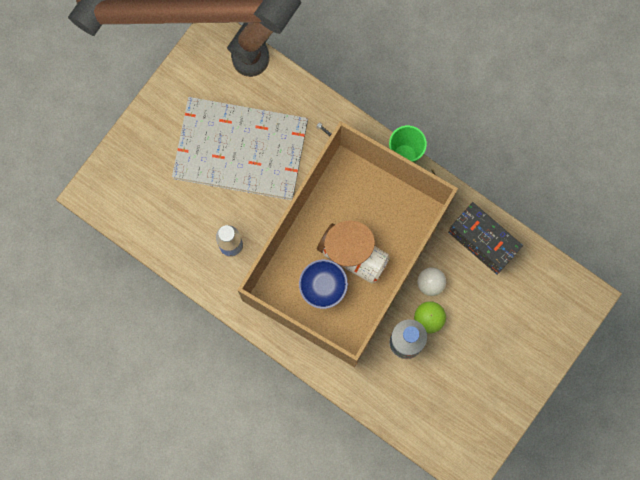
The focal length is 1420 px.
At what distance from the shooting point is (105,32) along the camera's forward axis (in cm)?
371.8

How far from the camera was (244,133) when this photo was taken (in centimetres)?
286.5

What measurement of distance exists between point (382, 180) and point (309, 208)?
6.23 inches

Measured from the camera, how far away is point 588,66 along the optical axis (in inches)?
145.66

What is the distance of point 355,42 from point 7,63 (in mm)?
910

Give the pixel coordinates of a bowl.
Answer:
[323, 284]

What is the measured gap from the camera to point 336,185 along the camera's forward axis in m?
2.868

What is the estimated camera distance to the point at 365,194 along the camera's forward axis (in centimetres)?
286.5

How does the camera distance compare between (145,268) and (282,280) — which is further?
(145,268)

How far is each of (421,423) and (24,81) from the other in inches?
60.42

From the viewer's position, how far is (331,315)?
2.824 m

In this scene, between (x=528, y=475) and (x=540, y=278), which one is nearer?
(x=540, y=278)

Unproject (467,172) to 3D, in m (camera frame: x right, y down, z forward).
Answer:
(0.380, -0.174, 3.654)

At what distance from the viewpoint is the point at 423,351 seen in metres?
2.815

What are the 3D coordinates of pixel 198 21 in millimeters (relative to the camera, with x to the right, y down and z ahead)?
(-214, -386, 2506)

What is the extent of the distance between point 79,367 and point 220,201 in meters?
0.907

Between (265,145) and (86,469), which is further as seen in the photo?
(86,469)

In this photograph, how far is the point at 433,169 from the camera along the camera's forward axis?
287.6 centimetres
